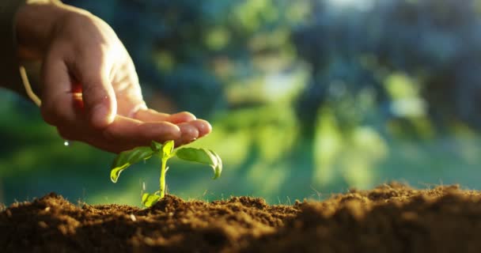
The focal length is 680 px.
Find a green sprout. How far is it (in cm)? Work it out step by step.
Position in the image: (164, 157)
Endpoints: (111, 168), (220, 157)
Size in the image = sqrt((220 - 111)**2 + (168 - 157)**2) = 110 px
Physical size ~ 9.1 cm
Distance from the camera = focal length * physical size / size in the image = 680 * 9.1 / 110 = 56.3 cm
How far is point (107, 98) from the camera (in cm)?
58.3
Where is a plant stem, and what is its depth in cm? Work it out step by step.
Position in the image: (163, 178)
Endpoints: (161, 198), (164, 159)
Size in the image = sqrt((164 - 161)**2 + (198 - 159)**2) = 39 px
Physical size ~ 3.3 cm
Distance from the camera = focal length * physical size / size in the image = 680 * 3.3 / 39 = 57.5 cm
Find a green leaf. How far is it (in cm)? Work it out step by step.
Position in the image: (202, 158)
Endpoints: (179, 149), (221, 166)
Size in the image = sqrt((221 - 179)**2 + (166 - 149)**2) = 45 px
Physical size ~ 3.8 cm
Distance from the camera = focal length * physical size / size in the image = 680 * 3.8 / 45 = 57.4 cm
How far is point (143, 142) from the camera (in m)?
0.594
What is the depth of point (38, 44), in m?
0.742
